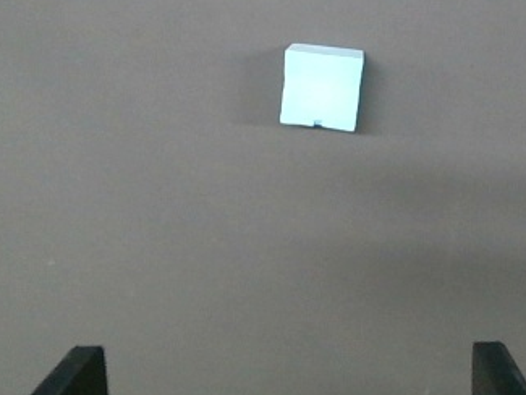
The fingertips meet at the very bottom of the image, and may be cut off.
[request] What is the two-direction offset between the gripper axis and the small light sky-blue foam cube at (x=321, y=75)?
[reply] 0.1 centimetres to the right; 9.0 centimetres up
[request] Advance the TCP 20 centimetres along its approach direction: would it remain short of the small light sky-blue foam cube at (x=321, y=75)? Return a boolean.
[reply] True
